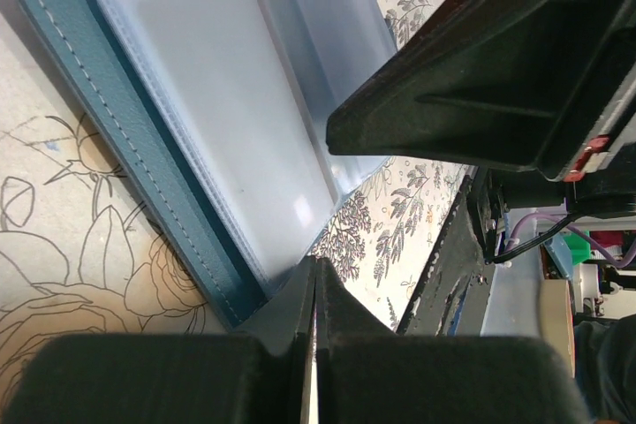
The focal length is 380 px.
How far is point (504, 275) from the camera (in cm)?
45.9
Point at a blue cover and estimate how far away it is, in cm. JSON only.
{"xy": [69, 22], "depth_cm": 8.1}
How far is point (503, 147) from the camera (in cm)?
14.6
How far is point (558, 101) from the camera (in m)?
0.13
